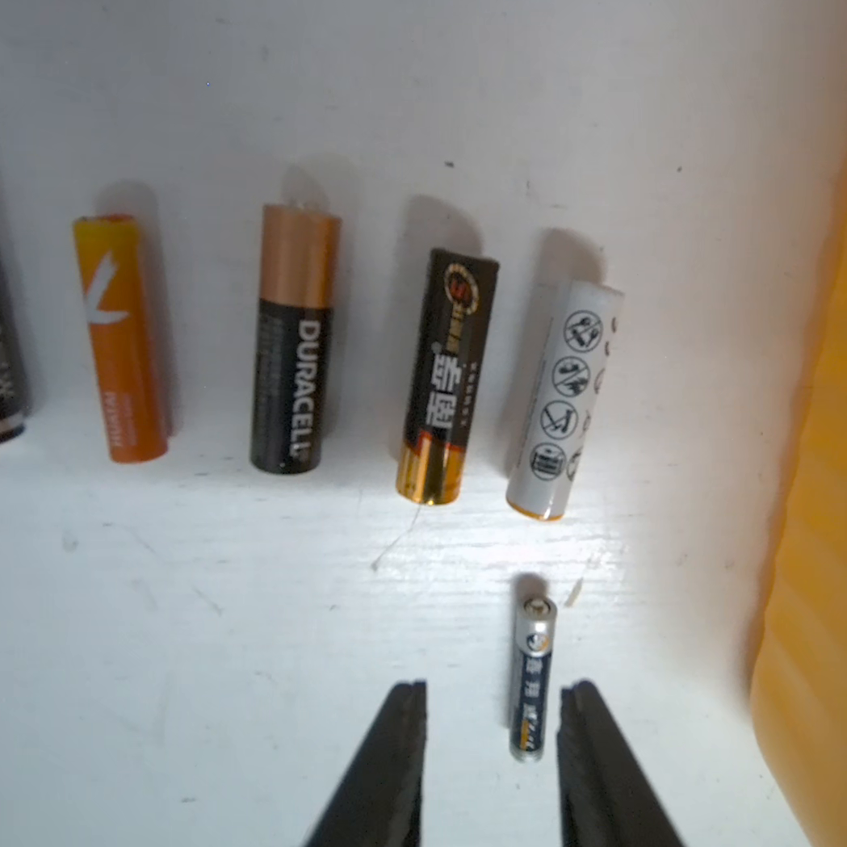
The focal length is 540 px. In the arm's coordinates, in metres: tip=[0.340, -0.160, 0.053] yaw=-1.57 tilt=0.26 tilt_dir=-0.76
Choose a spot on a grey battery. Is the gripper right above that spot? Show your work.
Grey battery: at (539, 613)
Going straight down, the gripper lands at: (469, 569)
Offset right in the picture ≈ 0.016 m
Offset up in the picture ≈ -0.010 m
Picture right, in the arm's axes = (cos(yaw), sin(yaw)) = (cos(-1.57), sin(-1.57)) = (0.001, -1.000)
Picture up, in the arm's axes = (-sin(yaw), cos(yaw)) = (1.000, 0.001)
Move = offset right × picture right + offset up × picture up = 0.016 × (0.001, -1.000) + (-0.010) × (1.000, 0.001) = (-0.010, -0.016) m
Goal = tip + move = (0.340, -0.160) + (-0.010, -0.016) = (0.330, -0.176) m
Distance to move = √((-0.010)² + (-0.016)²) = 0.019 m
Lined up (within 0.02 m)? 0.019 < 0.02, so yes
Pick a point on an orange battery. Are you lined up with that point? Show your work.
Orange battery: at (103, 236)
Going straight down, the gripper lands at: (469, 569)
Offset right in the picture ≈ -0.063 m
Offset up in the picture ≈ 0.074 m
Picture right, in the arm's axes = (cos(yaw), sin(yaw)) = (cos(-1.57), sin(-1.57)) = (0.001, -1.000)
Picture up, in the arm's axes = (-sin(yaw), cos(yaw)) = (1.000, 0.001)
Move = offset right × picture right + offset up × picture up = -0.063 × (0.001, -1.000) + 0.074 × (1.000, 0.001) = (0.074, 0.063) m
Goal = tip + move = (0.340, -0.160) + (0.074, 0.063) = (0.414, -0.097) m
Distance to move = √(0.074² + 0.063²) = 0.097 m
Lined up (within 0.02 m)? 0.097 ≥ 0.02, so no
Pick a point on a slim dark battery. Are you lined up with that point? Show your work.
Slim dark battery: at (459, 290)
Going straight down, the gripper lands at: (469, 569)
Offset right in the picture ≈ -0.002 m
Offset up in the picture ≈ 0.064 m
Picture right, in the arm's axes = (cos(yaw), sin(yaw)) = (cos(-1.57), sin(-1.57)) = (0.001, -1.000)
Picture up, in the arm's axes = (-sin(yaw), cos(yaw)) = (1.000, 0.001)
Move = offset right × picture right + offset up × picture up = -0.002 × (0.001, -1.000) + 0.064 × (1.000, 0.001) = (0.064, 0.002) m
Goal = tip + move = (0.340, -0.160) + (0.064, 0.002) = (0.404, -0.158) m
Distance to move = √(0.064² + 0.002²) = 0.064 m
Lined up (within 0.02 m)? 0.064 ≥ 0.02, so no
